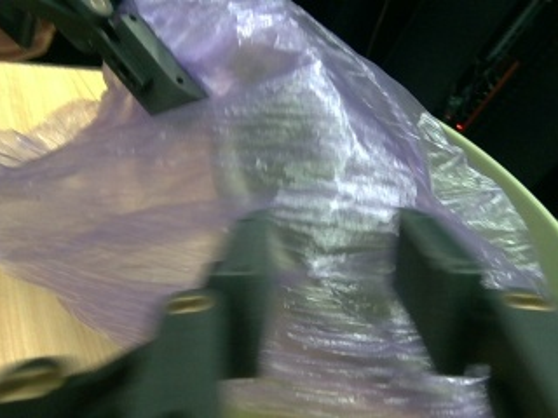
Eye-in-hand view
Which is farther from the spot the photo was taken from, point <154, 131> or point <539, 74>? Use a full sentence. Out of point <154, 131> and point <539, 74>, the one further from the camera is point <539, 74>.
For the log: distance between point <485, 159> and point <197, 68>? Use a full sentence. Between point <485, 159> and point <197, 68>, the distance is 20.8 cm.
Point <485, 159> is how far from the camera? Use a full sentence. Seen from the camera, point <485, 159> lies at a depth of 25.7 cm.
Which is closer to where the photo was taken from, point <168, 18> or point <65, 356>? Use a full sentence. Of point <168, 18> and point <65, 356>, the one in front from the camera's view is point <168, 18>.
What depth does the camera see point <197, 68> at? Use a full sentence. Point <197, 68> has a depth from the camera of 14.7 cm.
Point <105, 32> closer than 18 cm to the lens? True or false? true
